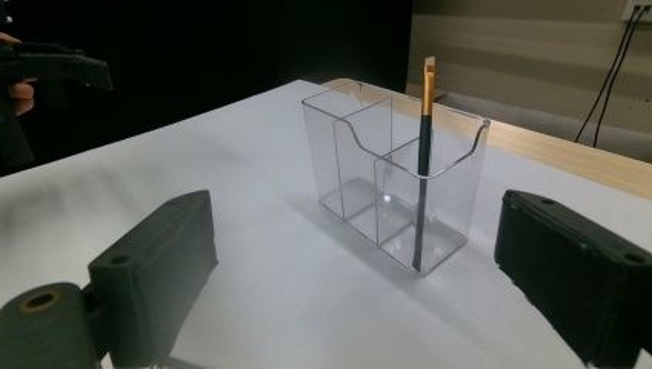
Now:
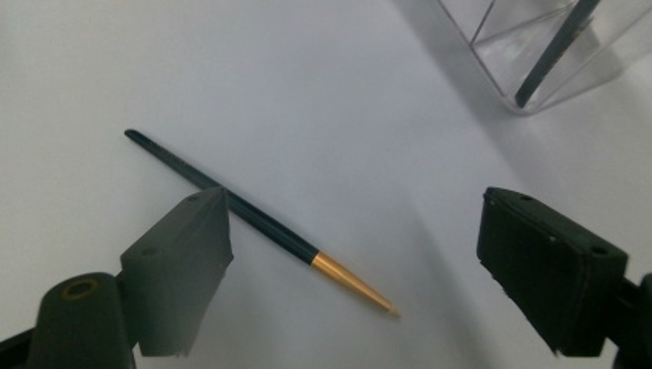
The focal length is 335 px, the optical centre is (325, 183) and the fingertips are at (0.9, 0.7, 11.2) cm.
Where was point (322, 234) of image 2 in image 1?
out of view
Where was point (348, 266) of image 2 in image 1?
out of view
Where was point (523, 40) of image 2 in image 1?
[401, 235]
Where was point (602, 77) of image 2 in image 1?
[457, 244]
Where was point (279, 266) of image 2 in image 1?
out of view
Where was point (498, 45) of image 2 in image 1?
[393, 242]
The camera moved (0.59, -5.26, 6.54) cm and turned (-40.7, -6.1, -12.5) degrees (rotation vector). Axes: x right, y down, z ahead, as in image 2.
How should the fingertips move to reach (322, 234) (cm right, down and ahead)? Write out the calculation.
Same point in image 1: out of view, so can't triangulate
Estimated depth: about 14.3 cm
Right of the camera = (x - centre x) * depth / focal length = (322 - 325) * 14.3 / 335 = -0.1 cm
Down from the camera = (y - centre y) * depth / focal length = (234 - 183) * 14.3 / 335 = 2.2 cm
Offset = (right, down, depth) - fingertips = (-0.1, 2.2, 14.3) - (0.9, 0.7, 11.2) = (-1.0, 1.5, 3.1) cm
Between the fingers? no
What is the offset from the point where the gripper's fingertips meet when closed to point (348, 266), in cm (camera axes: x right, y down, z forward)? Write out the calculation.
Same point in image 1: out of view, so can't triangulate
Estimated depth: about 13.8 cm
Right of the camera = (x - centre x) * depth / focal length = (348 - 325) * 13.8 / 335 = 0.9 cm
Down from the camera = (y - centre y) * depth / focal length = (266 - 183) * 13.8 / 335 = 3.4 cm
Offset = (right, down, depth) - fingertips = (0.9, 3.4, 13.8) - (0.9, 0.7, 11.2) = (0.0, 2.7, 2.6) cm
Between the fingers? no
